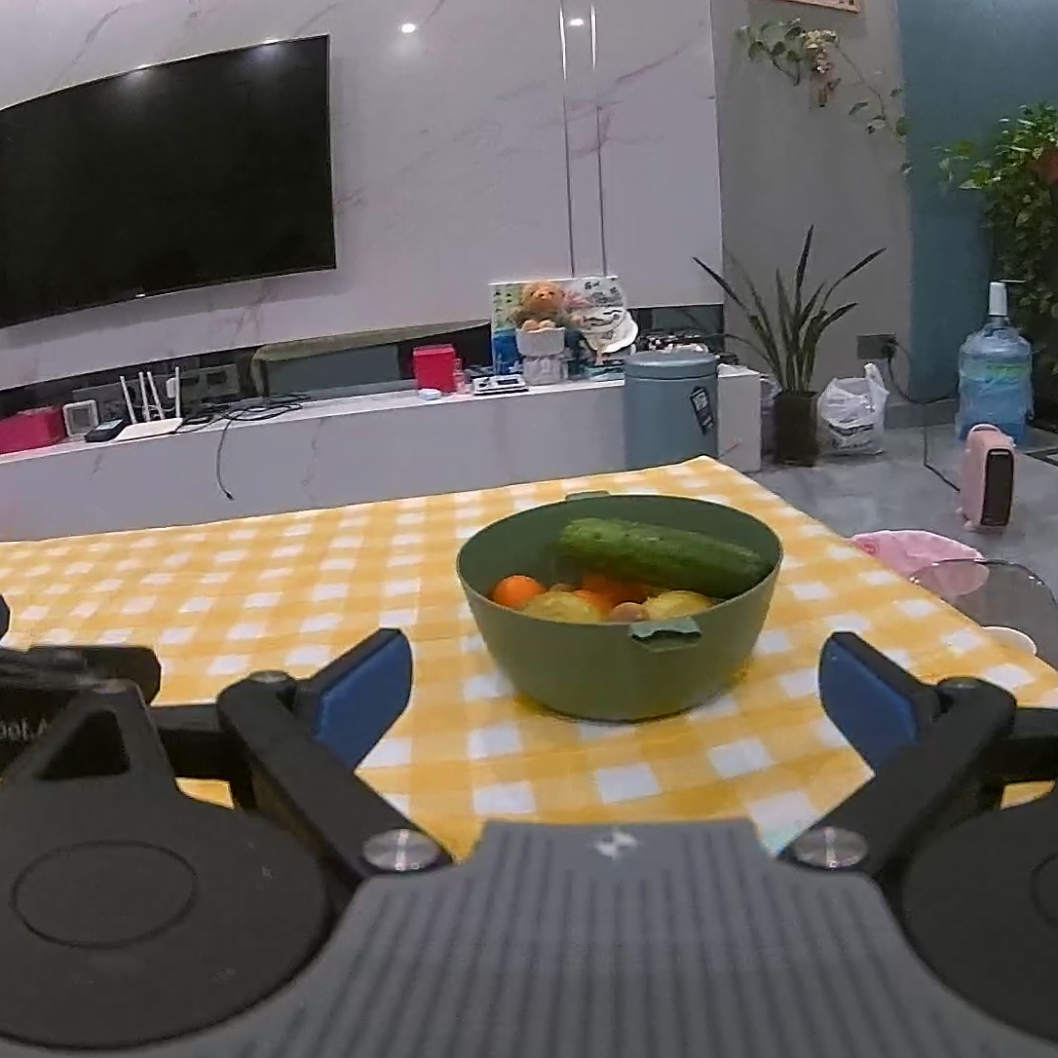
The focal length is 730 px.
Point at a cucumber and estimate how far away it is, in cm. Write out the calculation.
Position in the image: (630, 550)
Edges: (659, 586), (670, 528)
Span in the image = √((670 − 659)² + (586 − 528)²) = 59 px
Physical span ≈ 3.4 cm
Distance = focal length × physical span / span in the image = 730 × 3.4 / 59 = 42.1 cm
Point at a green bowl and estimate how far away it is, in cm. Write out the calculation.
Position in the image: (647, 669)
Edges: (468, 601), (766, 614)
Span in the image = √((766 − 468)² + (614 − 601)²) = 298 px
Physical span ≈ 15.5 cm
Distance = focal length × physical span / span in the image = 730 × 15.5 / 298 = 38.0 cm
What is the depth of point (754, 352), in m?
2.33
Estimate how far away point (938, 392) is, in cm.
257.1
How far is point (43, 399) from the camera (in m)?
1.77
